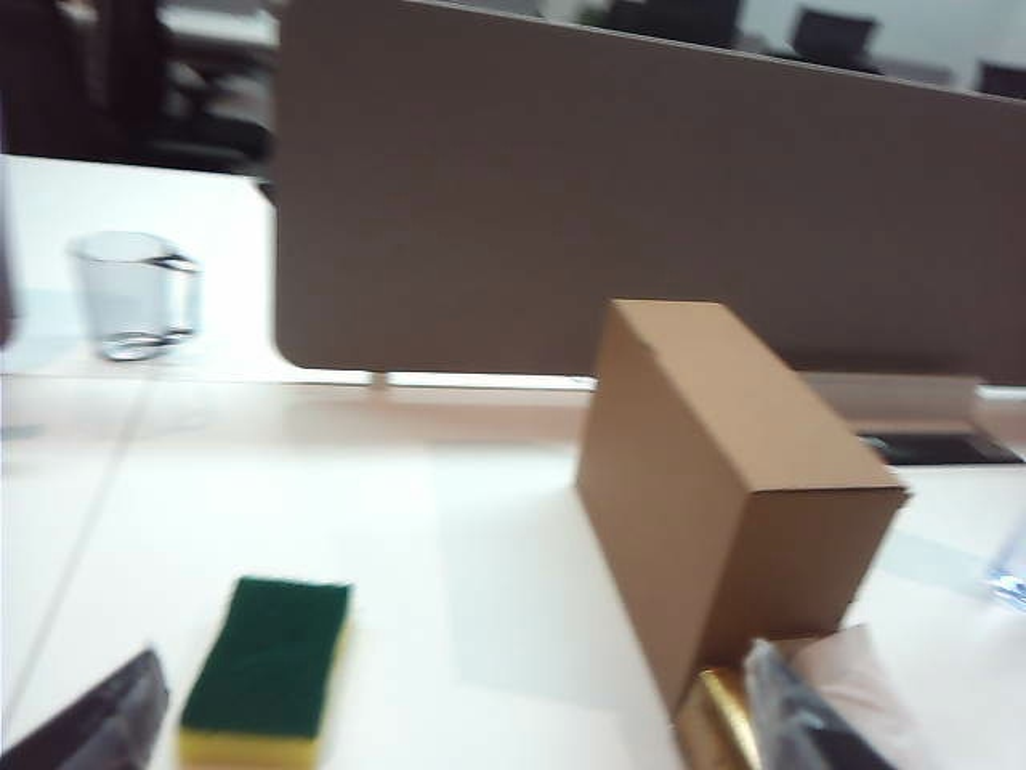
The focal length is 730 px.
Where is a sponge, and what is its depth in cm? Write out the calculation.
Position in the image: (254, 706)
Edge pixels: (205, 661), (325, 687)
Size in pixels = sqrt((325 - 205)^2 + (687 - 661)^2) = 123 px
True size: about 6.6 cm
Depth = focal length * true size / size in pixels = 730 * 6.6 / 123 = 39.2 cm
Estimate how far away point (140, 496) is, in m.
0.535
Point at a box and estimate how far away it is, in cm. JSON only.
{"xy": [739, 506], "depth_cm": 36.1}
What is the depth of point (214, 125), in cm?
201.2
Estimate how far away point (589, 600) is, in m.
0.512
